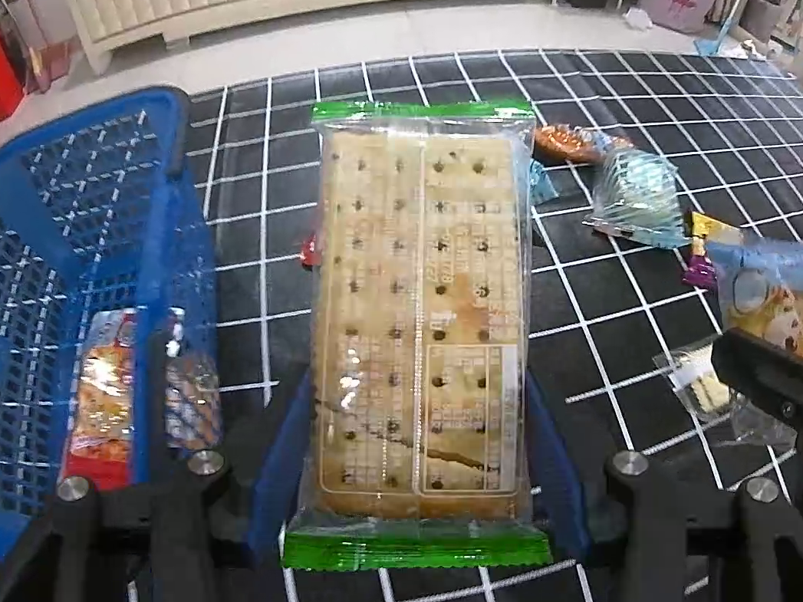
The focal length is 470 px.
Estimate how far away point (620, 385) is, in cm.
26.1
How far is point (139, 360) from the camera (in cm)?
14.0
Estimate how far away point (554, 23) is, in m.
1.443
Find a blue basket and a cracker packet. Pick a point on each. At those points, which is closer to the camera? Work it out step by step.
Blue basket: pixel (23, 225), depth ≈ 25.0 cm
Cracker packet: pixel (419, 317), depth ≈ 11.4 cm
Comparison: 11.4 < 25.0
Closer to the camera: cracker packet
